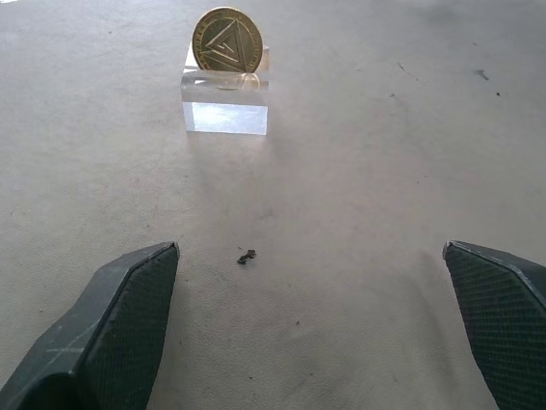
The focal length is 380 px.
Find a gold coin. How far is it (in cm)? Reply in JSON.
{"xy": [226, 42], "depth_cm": 13.5}
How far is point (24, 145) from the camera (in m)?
0.13
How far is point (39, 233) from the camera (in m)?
0.11
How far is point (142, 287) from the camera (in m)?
0.07
